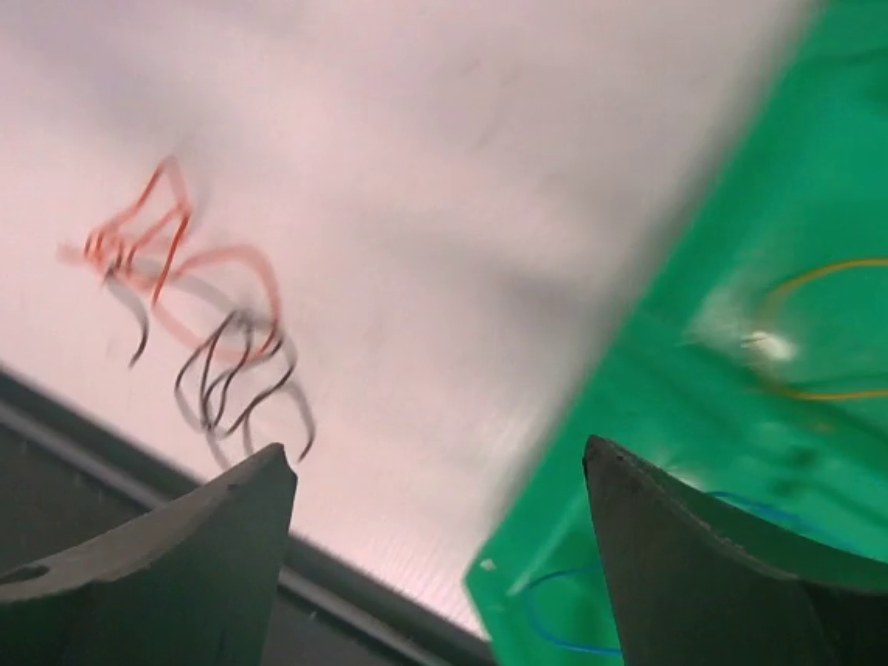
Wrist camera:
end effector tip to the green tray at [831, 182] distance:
17.6 cm
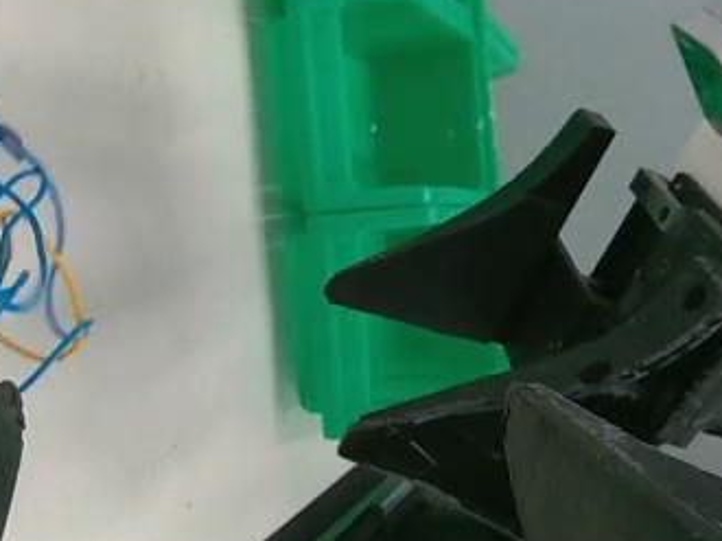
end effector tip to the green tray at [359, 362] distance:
31.4 cm
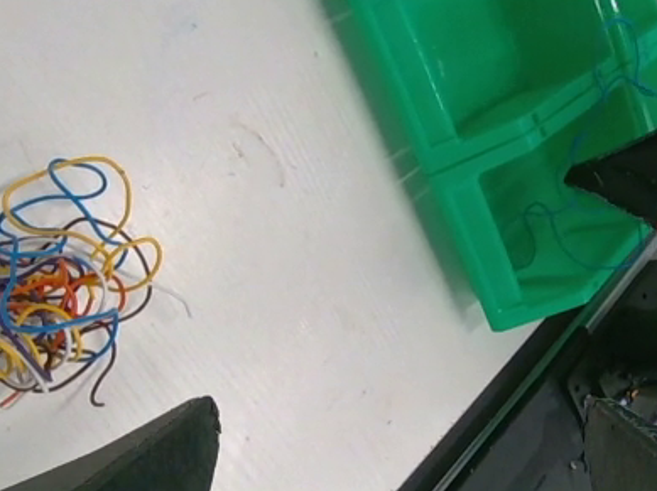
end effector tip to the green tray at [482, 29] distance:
42.9 cm
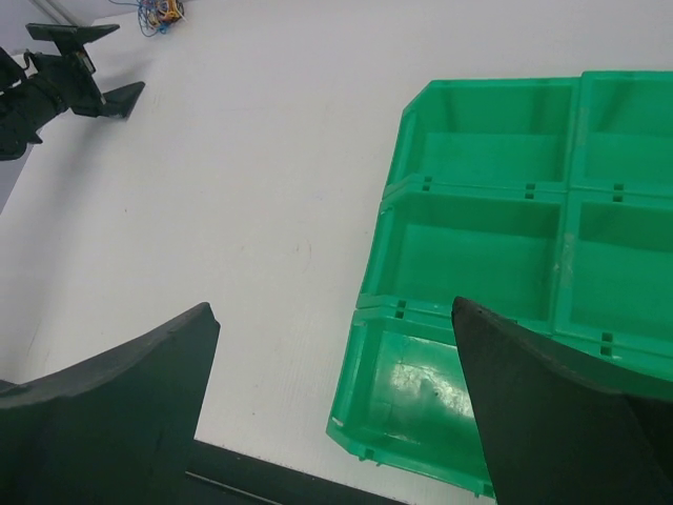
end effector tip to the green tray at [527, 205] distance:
26.9 cm
